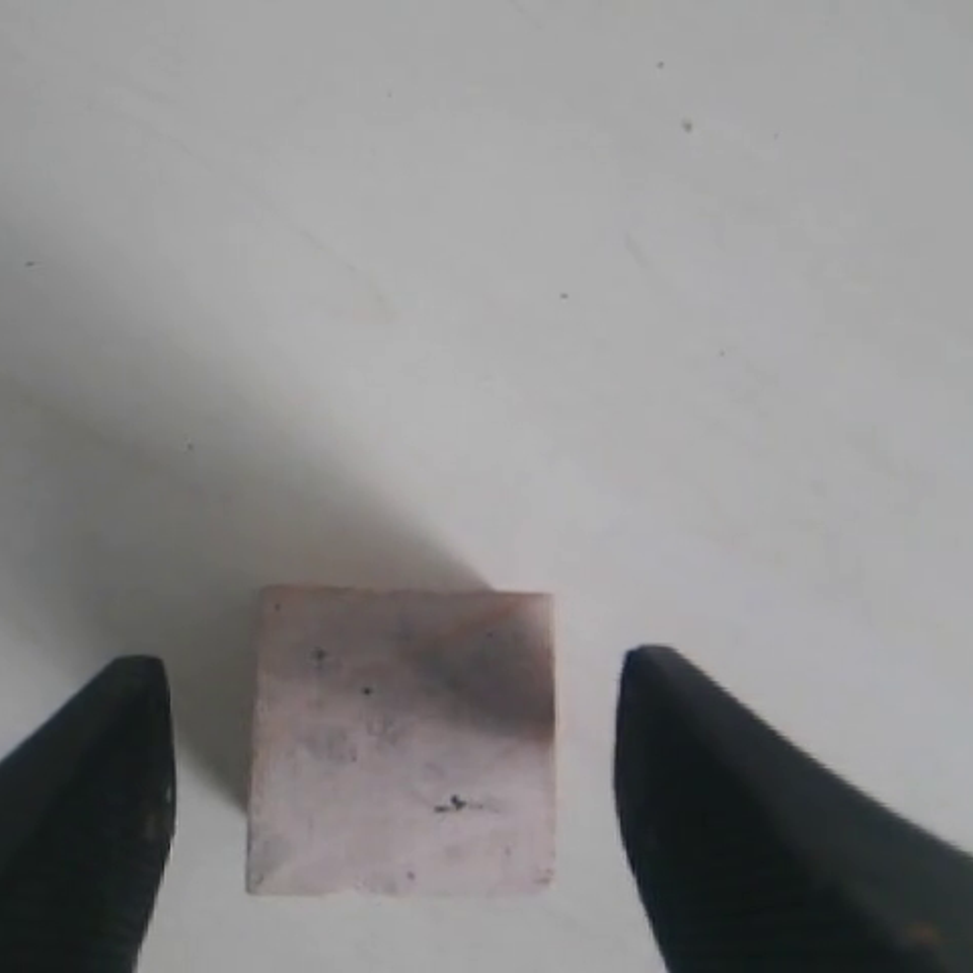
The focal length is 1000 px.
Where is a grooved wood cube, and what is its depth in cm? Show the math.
Pixel: (406, 710)
Edge pixels: (400, 895), (405, 593)
Span in the image = √((405 - 400)² + (895 - 593)²) = 302 px
Real span ≈ 3.8 cm
Distance = focal length · real span / span in the image = 1000 · 3.8 / 302 = 12.6 cm
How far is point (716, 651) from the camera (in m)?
0.178
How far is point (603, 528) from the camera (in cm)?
18.0
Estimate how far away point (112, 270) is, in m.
0.182
